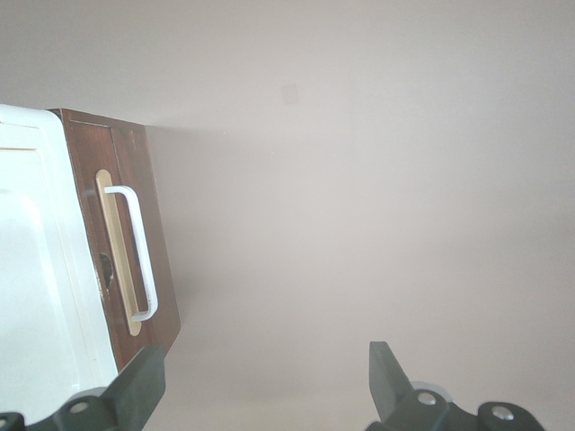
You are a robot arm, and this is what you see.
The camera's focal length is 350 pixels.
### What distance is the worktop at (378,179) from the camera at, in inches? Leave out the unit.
22.0

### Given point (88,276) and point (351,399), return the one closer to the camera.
point (88,276)

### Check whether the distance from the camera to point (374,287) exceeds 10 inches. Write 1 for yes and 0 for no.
1

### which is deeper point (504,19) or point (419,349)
point (419,349)

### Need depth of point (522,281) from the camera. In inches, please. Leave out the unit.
23.7

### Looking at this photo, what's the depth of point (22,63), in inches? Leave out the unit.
20.3

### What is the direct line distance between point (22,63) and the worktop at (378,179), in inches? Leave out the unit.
22.2

